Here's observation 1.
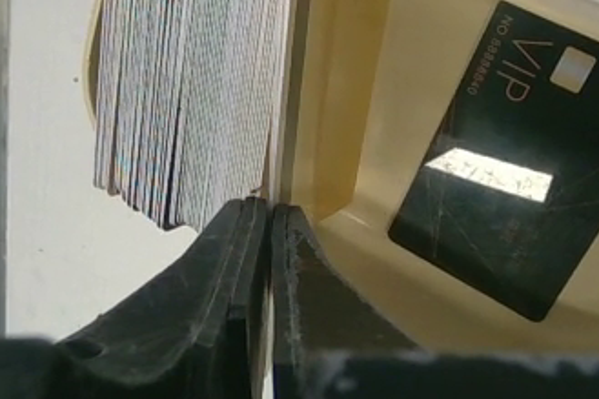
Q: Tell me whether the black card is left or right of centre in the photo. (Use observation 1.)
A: Right
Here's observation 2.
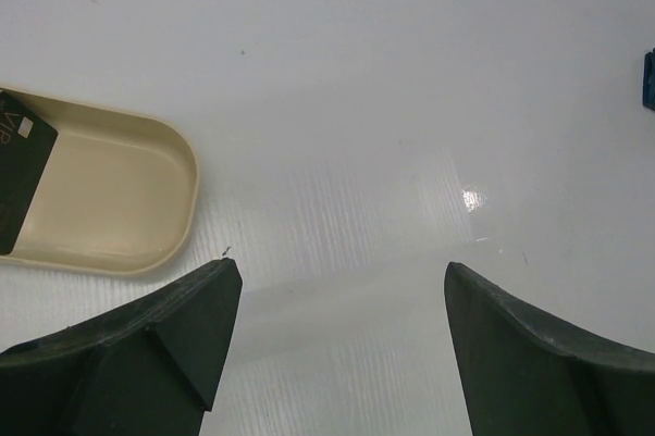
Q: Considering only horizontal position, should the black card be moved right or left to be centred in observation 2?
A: Right
